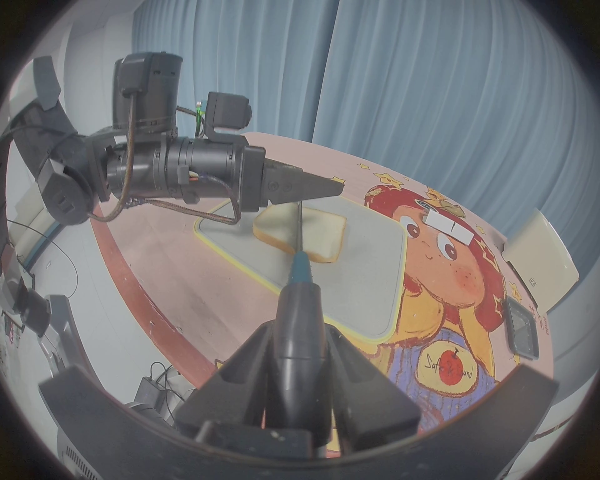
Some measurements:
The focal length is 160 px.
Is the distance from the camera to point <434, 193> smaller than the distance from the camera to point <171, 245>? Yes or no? No
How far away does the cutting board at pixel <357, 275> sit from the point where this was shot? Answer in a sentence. Seen from the camera, the cutting board at pixel <357, 275> lies at a depth of 16.7 centimetres.
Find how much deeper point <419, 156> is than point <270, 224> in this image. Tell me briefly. Depth-wise, point <419, 156> exceeds point <270, 224> by 51.8 centimetres.
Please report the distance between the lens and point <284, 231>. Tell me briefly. The z-distance from the camera to point <284, 231> is 18.3 centimetres.
